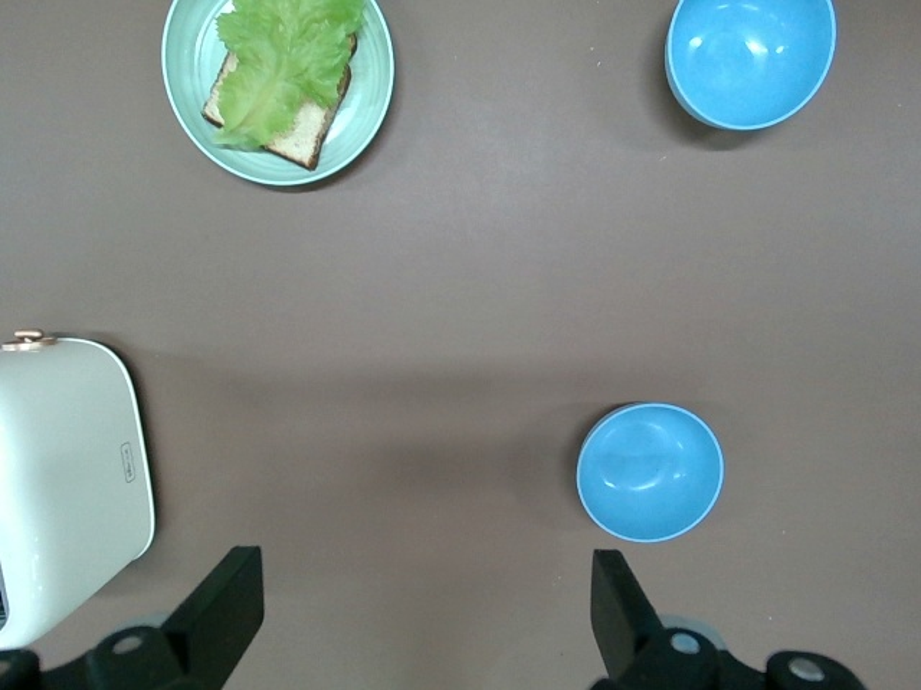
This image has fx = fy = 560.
Estimate the distance between the camera and the green bowl at pixel <193, 49>. [cm]
48.4
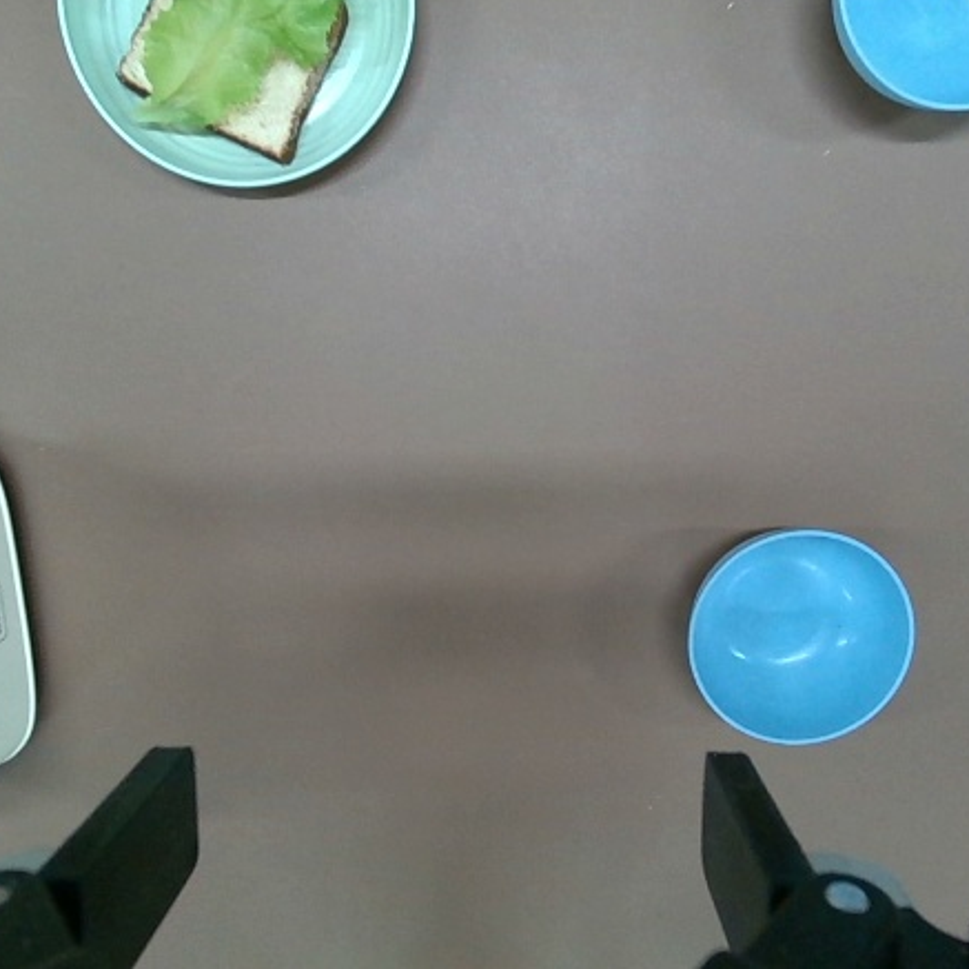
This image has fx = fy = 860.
Estimate the distance between the camera and the blue bowl at pixel <803, 619>. [cm]
55.1
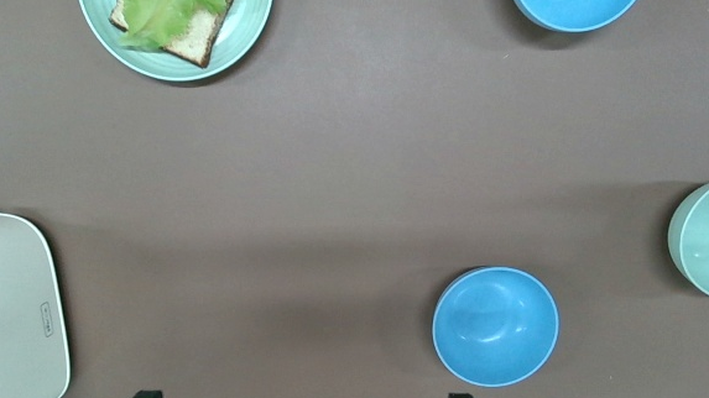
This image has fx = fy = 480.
Estimate the distance between the camera and the green bowl at pixel <698, 236>. [cm]
53.2
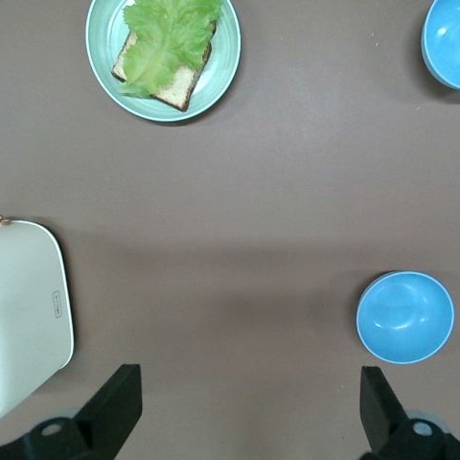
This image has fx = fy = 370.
Estimate the distance between the camera and the green bowl at pixel <105, 26>. [cm]
48.2
